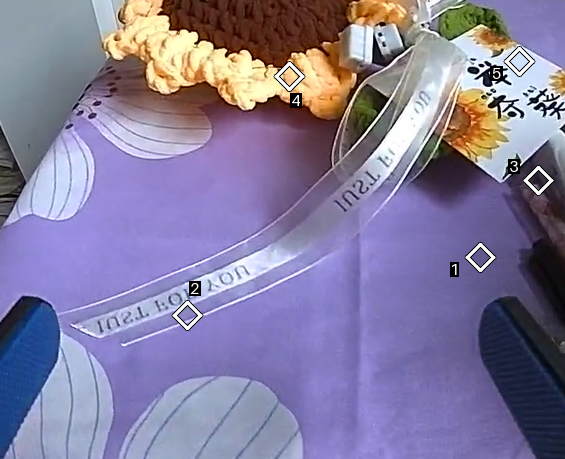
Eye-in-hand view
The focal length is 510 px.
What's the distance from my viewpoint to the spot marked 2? 0.202 m or so.
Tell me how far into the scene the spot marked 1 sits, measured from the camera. 0.212 m.
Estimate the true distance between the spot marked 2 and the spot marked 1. About 0.128 m apart.
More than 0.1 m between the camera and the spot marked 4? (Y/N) Y
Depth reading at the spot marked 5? I'd say 0.263 m.
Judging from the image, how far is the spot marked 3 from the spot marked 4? Around 0.146 m.
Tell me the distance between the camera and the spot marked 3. Close to 0.233 m.
